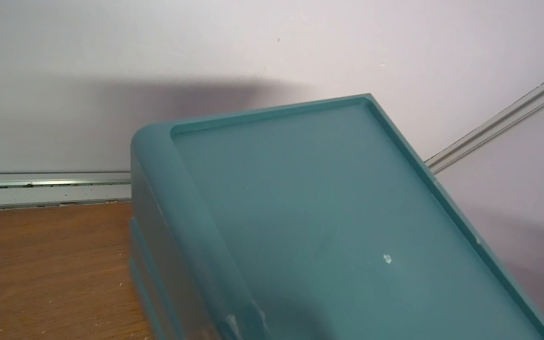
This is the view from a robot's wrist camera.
What's the camera-distance offset of point <326, 148> beyond the spot seen at <334, 233>? Measure in millimetres. Digits only.
Answer: 33
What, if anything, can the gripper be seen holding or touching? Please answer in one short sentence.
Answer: No gripper is visible in the photo, so it cannot be seen holding or touching anything.
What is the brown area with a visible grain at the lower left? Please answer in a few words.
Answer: A wooden surface
Looking at this photo, what's the depth of point <454, 7>? Measure in millimetres. Digits only.
Answer: 297
distance from camera to point <248, 151>? Measure in millimetres. Digits only.
Answer: 133
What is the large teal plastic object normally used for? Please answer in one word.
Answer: Storage
